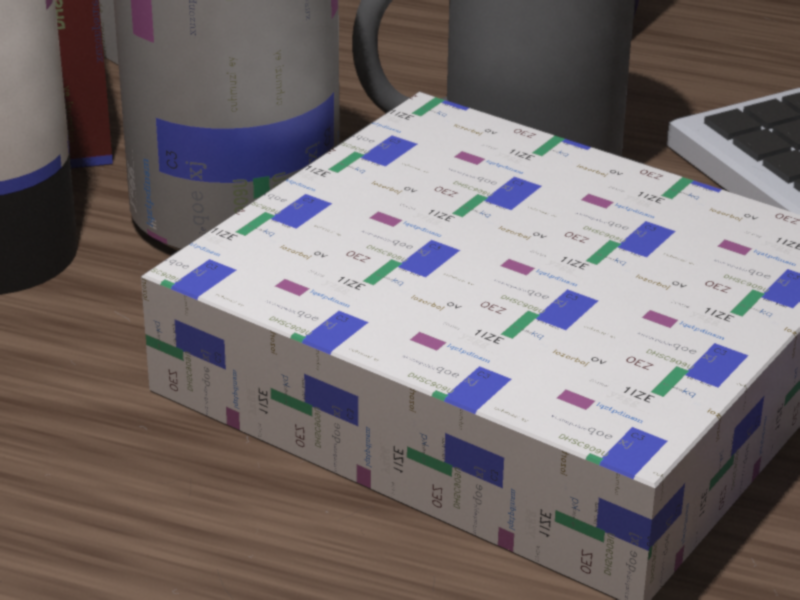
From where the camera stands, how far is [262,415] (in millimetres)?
600

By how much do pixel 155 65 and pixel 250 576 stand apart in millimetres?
193

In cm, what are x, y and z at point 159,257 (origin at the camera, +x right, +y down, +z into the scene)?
(-8.7, -1.5, 69.7)

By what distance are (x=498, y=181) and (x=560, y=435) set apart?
5.63 inches

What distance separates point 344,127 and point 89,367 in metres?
0.189

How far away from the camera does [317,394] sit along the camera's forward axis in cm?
58.0

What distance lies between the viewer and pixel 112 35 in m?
0.820

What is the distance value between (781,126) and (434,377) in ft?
0.833

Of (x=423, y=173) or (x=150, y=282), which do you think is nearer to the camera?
(x=150, y=282)

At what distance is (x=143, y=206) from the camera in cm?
69.4

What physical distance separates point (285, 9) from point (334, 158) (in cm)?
5.6

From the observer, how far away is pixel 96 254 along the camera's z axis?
2.291 ft

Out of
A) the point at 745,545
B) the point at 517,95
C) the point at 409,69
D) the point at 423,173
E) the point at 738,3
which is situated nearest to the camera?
the point at 745,545

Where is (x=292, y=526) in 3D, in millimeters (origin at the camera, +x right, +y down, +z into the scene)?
(-32, 67, 572)

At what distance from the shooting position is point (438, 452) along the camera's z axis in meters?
0.561

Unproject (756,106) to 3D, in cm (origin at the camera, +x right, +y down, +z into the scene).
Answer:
(14.2, -7.7, 76.4)

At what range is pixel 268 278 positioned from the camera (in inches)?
23.69

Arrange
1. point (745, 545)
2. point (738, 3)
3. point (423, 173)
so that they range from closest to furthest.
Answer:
point (745, 545), point (423, 173), point (738, 3)

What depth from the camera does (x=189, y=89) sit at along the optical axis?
653 mm

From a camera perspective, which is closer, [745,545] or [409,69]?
[745,545]

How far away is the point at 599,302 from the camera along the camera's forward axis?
592 mm

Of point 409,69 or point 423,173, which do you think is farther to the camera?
point 409,69

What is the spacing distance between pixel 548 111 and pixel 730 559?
0.692 feet
